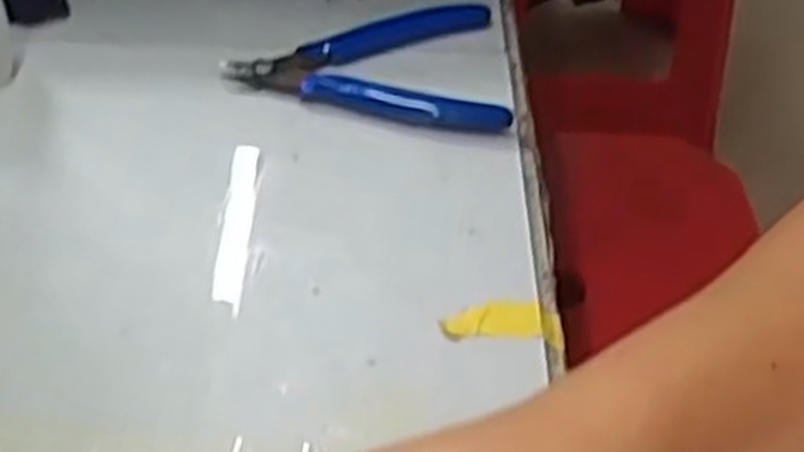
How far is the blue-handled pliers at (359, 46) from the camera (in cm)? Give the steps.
Edge pixels: (222, 66), (512, 122)
True span across the view ≈ 13.1 cm
Span in the image = √((512 - 222)² + (122 - 66)²) = 295 px
Focal length ≈ 1100 px
Depth = focal length × true span / span in the image = 1100 × 13.1 / 295 = 48.8 cm
